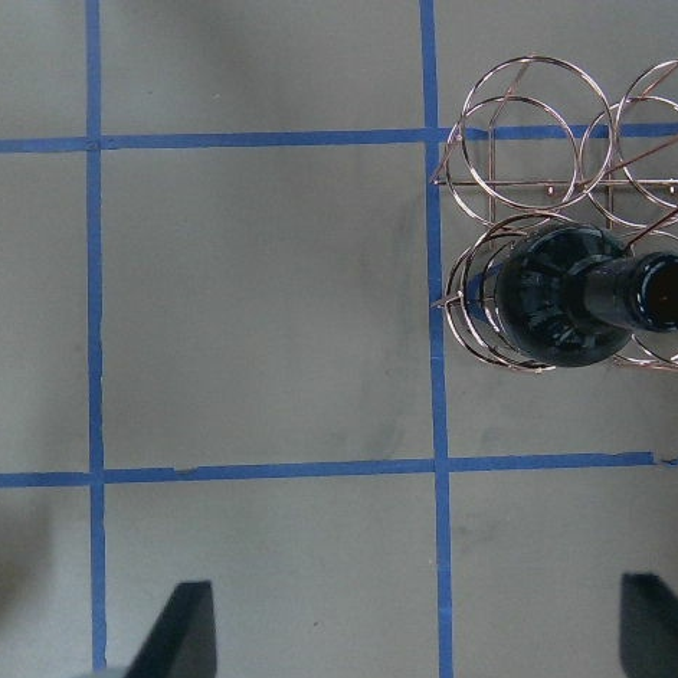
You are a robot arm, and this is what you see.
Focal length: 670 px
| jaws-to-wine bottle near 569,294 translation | 76 millimeters right, 69 millimeters up, 134 millimeters forward |
